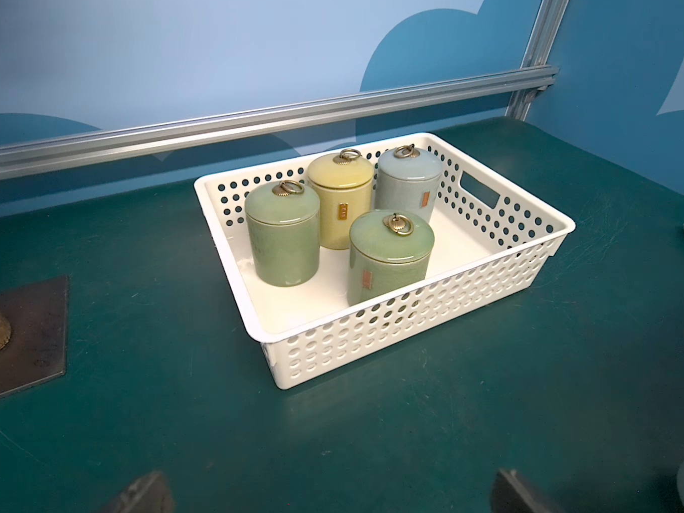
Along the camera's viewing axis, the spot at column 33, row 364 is 28.9 cm out.
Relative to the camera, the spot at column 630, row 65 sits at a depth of 62.9 cm.
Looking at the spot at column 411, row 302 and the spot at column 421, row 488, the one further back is the spot at column 411, row 302.
